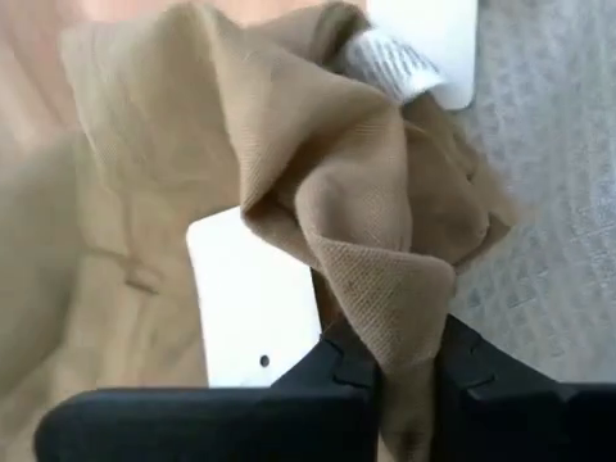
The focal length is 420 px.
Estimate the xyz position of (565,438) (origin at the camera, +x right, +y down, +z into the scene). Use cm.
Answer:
(2.2, 1.8, 3.4)

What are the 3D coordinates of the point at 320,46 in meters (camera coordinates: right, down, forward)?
(0.004, -0.059, 0.133)

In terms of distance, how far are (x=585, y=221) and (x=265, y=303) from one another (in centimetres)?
11.9

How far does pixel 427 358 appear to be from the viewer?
68 millimetres

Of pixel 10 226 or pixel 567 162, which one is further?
pixel 10 226

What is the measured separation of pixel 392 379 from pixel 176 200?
126 mm

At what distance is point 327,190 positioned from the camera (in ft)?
0.302

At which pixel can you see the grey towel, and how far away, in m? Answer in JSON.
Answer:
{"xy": [599, 193], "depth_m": 0.128}

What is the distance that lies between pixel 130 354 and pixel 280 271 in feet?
0.248

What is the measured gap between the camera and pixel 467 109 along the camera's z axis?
5.65 inches

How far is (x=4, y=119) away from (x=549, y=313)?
230mm

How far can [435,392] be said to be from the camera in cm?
6.8

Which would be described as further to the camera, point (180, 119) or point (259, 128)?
point (180, 119)

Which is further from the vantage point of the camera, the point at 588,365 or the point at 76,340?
the point at 76,340

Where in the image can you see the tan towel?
(384, 326)

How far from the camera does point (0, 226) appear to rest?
18.1cm

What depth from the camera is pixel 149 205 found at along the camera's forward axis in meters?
0.172

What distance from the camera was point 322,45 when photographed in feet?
0.439

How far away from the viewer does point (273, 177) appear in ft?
0.358
